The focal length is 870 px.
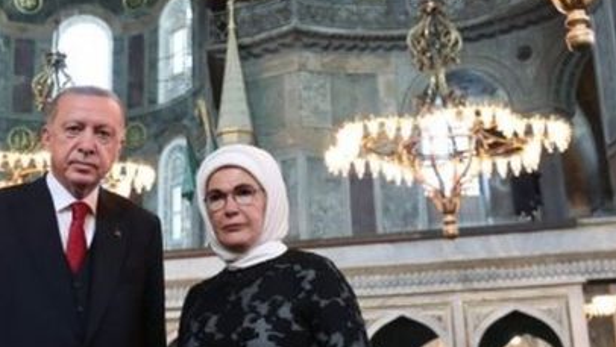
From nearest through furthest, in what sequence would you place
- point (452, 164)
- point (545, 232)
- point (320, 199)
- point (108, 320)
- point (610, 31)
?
point (108, 320)
point (545, 232)
point (452, 164)
point (610, 31)
point (320, 199)

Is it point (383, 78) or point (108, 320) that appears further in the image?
point (383, 78)

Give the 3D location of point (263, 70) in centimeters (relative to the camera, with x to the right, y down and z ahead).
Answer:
(-73, -167, 1409)

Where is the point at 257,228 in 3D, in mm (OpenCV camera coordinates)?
(-106, 113, 1815)

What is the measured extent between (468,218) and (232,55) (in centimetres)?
466

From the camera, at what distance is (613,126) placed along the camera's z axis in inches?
439

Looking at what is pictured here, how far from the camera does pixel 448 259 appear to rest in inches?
295

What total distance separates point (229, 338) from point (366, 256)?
19.7 feet

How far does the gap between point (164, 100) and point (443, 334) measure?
1296 cm

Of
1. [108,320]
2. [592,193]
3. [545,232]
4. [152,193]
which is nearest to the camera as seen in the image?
[108,320]

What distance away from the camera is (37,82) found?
8.11 meters

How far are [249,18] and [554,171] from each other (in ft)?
17.7

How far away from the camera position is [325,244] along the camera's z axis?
789 cm

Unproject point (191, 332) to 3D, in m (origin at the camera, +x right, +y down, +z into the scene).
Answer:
(-0.24, 0.33, 1.78)

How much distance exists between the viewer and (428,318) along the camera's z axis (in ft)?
24.5

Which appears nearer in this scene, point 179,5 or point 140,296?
point 140,296

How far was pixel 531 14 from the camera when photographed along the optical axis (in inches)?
557

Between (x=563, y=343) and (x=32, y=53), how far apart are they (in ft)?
52.1

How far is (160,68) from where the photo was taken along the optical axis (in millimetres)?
19478

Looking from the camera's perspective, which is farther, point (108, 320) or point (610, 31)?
point (610, 31)

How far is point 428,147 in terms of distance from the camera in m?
9.18

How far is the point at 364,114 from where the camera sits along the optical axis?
14.0 metres

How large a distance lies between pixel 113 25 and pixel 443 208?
13.9m
